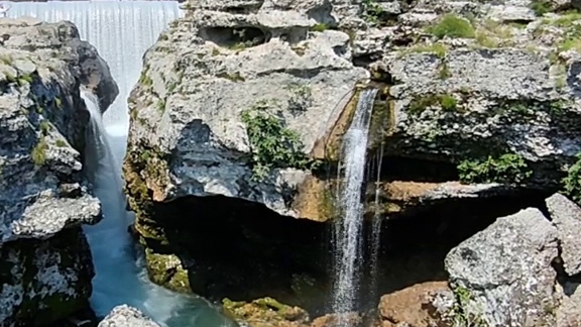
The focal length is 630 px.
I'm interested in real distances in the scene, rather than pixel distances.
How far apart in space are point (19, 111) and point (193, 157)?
16.0ft

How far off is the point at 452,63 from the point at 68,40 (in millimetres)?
16183

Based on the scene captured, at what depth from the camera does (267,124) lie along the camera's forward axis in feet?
52.3

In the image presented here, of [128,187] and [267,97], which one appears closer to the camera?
[267,97]

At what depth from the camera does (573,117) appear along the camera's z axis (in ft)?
51.2

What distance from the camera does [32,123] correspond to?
13898 mm

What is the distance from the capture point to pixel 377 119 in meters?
16.3

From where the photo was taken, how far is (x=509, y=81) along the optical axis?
15.7m

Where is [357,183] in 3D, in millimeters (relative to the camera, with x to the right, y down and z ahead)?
(1560, 489, 16083)

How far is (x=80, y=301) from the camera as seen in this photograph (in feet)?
48.7

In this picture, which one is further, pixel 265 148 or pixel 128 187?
pixel 128 187

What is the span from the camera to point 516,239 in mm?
14616

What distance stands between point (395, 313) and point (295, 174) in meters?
4.56

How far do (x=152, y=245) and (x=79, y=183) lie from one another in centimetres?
575

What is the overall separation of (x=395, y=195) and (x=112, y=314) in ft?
26.7

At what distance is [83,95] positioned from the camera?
81.1ft

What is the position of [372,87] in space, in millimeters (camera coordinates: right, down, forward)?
(1983, -1925, 16708)

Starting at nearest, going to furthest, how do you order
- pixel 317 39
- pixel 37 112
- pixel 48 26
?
pixel 37 112 → pixel 317 39 → pixel 48 26

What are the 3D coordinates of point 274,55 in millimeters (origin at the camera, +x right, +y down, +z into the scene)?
(-492, -2904, 17229)

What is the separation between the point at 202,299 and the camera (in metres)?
18.8

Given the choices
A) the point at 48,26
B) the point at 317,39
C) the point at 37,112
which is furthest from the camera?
the point at 48,26

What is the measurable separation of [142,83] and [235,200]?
546 centimetres

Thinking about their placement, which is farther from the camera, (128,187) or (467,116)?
(128,187)
